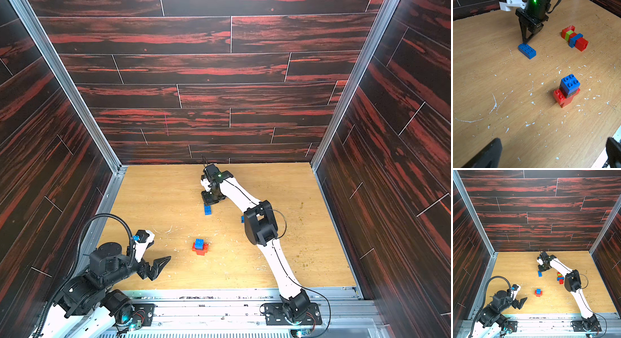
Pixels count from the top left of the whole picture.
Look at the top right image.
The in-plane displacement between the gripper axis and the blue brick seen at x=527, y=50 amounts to 8.2cm to the left and 0.7cm up.
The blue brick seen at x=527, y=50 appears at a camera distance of 38.2cm.
